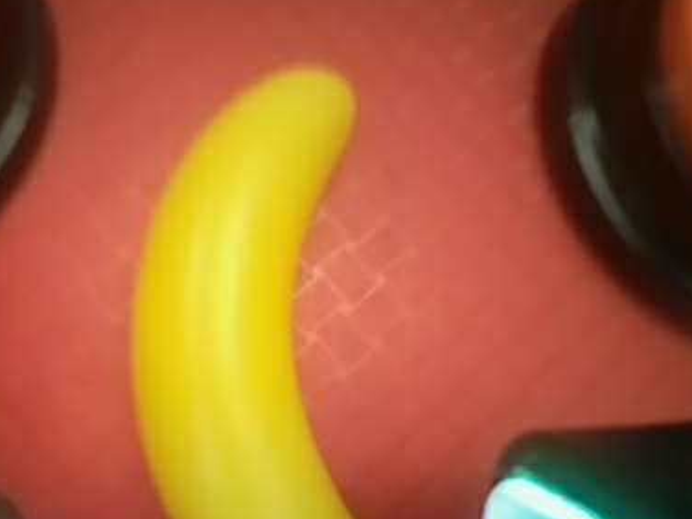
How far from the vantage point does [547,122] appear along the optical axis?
130mm

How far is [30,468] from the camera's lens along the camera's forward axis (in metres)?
0.094

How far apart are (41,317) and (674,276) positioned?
0.373 feet

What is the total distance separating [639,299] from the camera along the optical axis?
0.126 metres

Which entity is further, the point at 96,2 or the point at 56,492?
the point at 96,2

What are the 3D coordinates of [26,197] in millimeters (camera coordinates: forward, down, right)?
(104, -12, -57)

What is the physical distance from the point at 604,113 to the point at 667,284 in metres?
0.034

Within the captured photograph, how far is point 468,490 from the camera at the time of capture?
0.360ft

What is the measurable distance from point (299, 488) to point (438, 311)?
0.152ft

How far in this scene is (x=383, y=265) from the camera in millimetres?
116

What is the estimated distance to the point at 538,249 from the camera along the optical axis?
12.4 cm

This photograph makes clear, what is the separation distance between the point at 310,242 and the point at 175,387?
0.042 metres

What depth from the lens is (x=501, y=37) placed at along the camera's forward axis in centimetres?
13.3

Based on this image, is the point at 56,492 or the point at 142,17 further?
the point at 142,17

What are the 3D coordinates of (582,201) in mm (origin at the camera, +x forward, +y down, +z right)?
(128, -12, 48)

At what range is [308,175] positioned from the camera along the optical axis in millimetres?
100

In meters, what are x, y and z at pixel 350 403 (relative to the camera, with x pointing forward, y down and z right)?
(0.108, 0.026, 0.001)

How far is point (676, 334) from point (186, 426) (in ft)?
0.329

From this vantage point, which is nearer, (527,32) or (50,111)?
(50,111)

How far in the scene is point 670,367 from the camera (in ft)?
0.411
